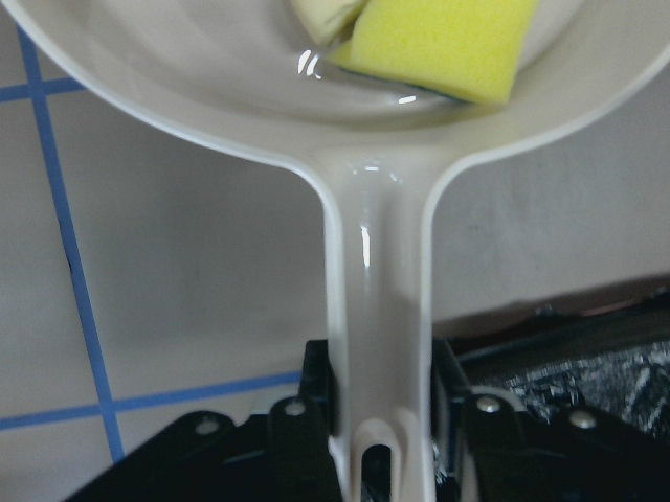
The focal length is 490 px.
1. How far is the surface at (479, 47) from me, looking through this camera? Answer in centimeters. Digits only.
16.0
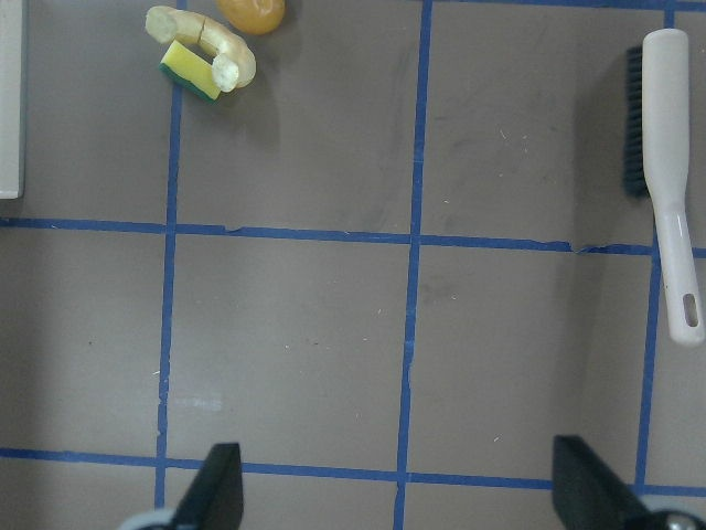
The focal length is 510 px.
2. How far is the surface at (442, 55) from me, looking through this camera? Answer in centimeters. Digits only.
49.6
